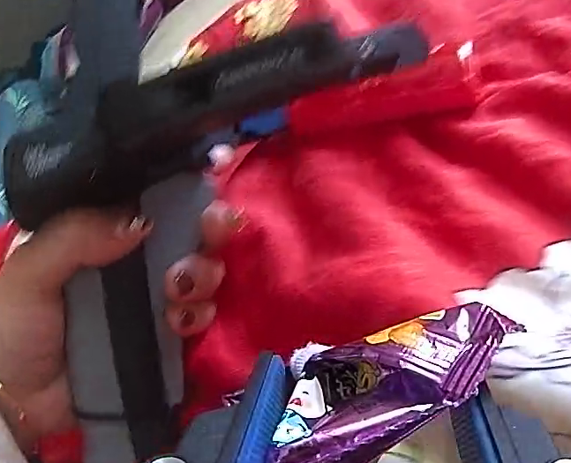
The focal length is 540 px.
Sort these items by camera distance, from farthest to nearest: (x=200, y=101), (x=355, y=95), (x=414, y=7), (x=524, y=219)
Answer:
1. (x=414, y=7)
2. (x=355, y=95)
3. (x=524, y=219)
4. (x=200, y=101)

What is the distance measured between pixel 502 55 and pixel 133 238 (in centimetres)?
19.2

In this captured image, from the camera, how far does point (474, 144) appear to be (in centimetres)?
21.7

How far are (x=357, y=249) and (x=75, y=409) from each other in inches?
5.16

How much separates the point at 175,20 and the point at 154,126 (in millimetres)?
1192

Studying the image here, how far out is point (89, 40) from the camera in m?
0.176

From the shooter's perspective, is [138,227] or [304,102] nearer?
[138,227]

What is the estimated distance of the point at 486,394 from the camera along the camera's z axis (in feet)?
0.312

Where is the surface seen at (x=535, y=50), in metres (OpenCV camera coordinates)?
(0.121, -0.091, 0.237)

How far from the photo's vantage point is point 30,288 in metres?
0.187

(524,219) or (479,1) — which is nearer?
(524,219)

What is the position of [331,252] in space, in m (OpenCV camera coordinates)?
(0.018, 0.008, 0.213)

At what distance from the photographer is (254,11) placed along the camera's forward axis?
0.543 m

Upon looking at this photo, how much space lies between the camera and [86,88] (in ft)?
0.576

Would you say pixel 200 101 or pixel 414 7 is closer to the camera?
pixel 200 101

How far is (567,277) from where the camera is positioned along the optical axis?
156 mm

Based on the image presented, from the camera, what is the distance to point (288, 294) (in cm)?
20.8

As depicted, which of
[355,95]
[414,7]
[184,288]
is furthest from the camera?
[414,7]

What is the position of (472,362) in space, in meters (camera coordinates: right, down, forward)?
(0.037, 0.026, 0.101)

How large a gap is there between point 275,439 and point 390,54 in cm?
14.7

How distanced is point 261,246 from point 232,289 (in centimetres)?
2.3

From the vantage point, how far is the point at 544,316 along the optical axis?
0.492ft

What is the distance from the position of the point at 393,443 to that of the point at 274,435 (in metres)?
0.023
